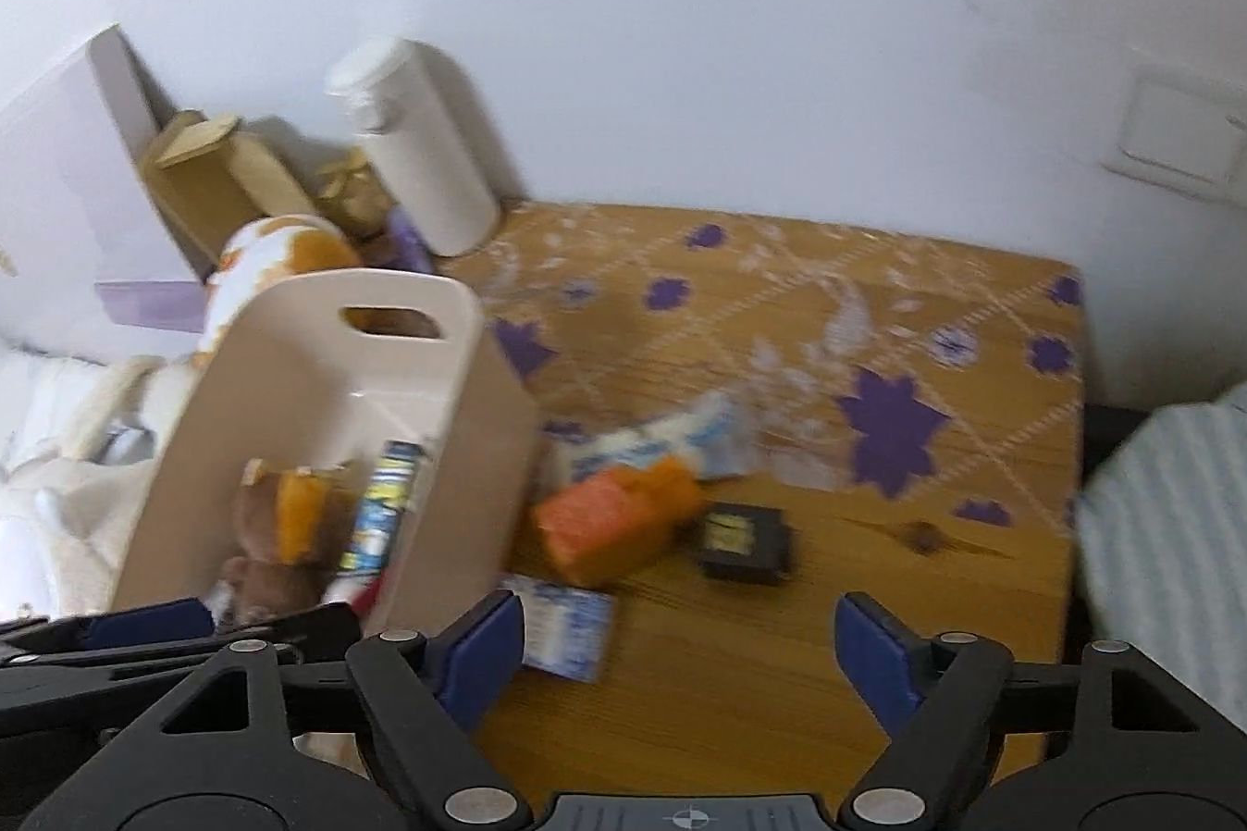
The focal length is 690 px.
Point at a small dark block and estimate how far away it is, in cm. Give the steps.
Location: (746, 541)
Edge pixels: (701, 538), (792, 548)
Apparent size = √((792 − 701)² + (548 − 538)²) = 92 px
Real size ≈ 4.5 cm
Depth = focal length × real size ÷ apparent size = 690 × 4.5 ÷ 92 = 33.8 cm
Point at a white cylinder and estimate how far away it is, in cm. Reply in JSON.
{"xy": [401, 119], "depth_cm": 39.3}
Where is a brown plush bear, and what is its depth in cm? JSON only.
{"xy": [293, 516], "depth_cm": 35.7}
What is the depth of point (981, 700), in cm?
7.5
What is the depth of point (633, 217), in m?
0.496
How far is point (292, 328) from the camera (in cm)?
39.6
